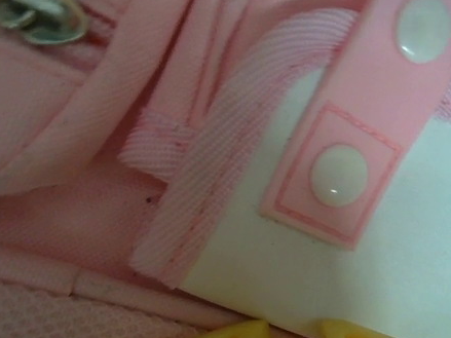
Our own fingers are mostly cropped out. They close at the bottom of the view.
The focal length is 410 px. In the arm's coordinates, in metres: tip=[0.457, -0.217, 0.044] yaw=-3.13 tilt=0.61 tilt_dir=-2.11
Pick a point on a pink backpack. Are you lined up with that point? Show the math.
Pink backpack: pixel (292, 134)
Going straight down, the gripper lands at: (290, 336)
Error right in the picture ≈ -0.003 m
Error up in the picture ≈ 0.045 m
Picture right, in the arm's axes = (cos(yaw), sin(yaw)) = (cos(-3.13), sin(-3.13)) = (-1.000, -0.012)
Picture up, in the arm's axes = (-sin(yaw), cos(yaw)) = (0.012, -1.000)
Move = error right · picture right + error up · picture up = -0.003 · (-1.000, -0.012) + 0.045 · (0.012, -1.000) = (0.004, -0.045) m
New position = tip + move = (0.457, -0.217) + (0.004, -0.045) = (0.461, -0.262) m
Length of the move = √(0.004² + (-0.045)²) = 0.045 m
Lined up (within 0.02 m)? 0.045 ≥ 0.02, so no
